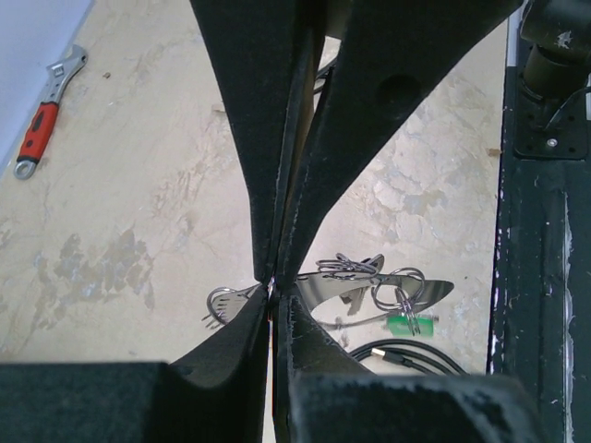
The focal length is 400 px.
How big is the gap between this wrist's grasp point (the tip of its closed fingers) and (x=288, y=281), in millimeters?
31

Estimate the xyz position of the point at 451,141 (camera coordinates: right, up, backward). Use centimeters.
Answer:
(18.3, 9.4, -46.3)

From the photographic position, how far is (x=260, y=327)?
4.17 inches

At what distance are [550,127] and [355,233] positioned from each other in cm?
24.2

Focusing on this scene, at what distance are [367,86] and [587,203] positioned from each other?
17.07 inches

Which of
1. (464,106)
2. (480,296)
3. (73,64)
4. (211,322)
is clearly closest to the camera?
(480,296)

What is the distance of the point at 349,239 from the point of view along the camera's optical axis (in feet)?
1.457

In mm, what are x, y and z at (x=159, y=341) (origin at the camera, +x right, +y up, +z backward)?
(-154, -137, -449)

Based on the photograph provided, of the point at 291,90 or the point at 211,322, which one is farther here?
the point at 211,322

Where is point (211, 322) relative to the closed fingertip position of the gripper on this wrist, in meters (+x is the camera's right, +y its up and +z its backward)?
(-0.087, -0.087, -0.295)

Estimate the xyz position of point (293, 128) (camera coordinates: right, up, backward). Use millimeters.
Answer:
(0, 18, -78)

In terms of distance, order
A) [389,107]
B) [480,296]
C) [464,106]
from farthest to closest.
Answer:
[464,106]
[480,296]
[389,107]

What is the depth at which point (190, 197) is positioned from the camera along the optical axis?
516 mm

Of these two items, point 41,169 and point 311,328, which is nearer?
point 311,328

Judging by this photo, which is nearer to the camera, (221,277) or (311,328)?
(311,328)

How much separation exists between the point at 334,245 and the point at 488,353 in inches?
7.31

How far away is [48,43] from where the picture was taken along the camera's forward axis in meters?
0.698

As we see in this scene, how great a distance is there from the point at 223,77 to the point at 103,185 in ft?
1.809

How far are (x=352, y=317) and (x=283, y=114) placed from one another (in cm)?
35.5

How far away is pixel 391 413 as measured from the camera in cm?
3.2

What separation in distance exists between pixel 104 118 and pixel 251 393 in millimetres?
632

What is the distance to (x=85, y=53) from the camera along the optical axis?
68.5 centimetres

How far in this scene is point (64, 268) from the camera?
1.702ft

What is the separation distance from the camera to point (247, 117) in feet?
0.253

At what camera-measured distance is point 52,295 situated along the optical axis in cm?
50.7

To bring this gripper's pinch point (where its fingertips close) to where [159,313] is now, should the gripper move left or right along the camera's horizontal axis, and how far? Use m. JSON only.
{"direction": "left", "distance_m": 0.153}

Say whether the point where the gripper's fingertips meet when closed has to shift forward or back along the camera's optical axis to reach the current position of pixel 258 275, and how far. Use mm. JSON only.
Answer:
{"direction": "back", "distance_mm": 28}
